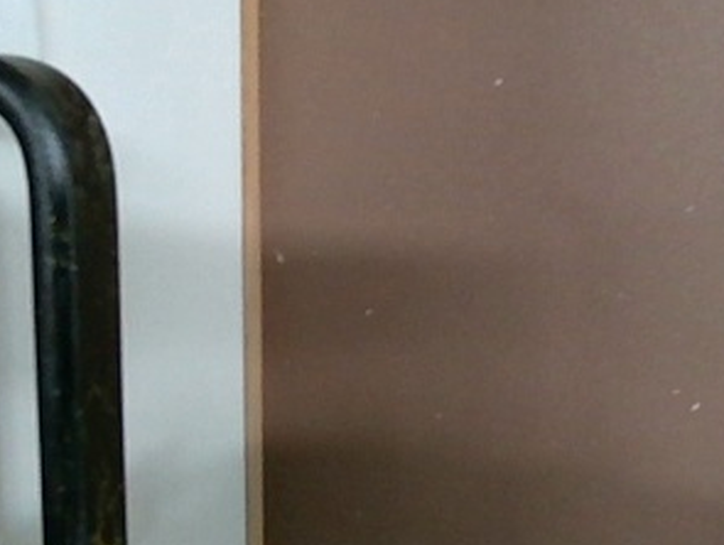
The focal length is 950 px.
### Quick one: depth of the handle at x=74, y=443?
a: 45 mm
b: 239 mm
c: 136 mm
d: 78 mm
c

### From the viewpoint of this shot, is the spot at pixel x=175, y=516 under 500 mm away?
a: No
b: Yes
b

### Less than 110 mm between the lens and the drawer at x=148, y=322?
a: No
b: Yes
a

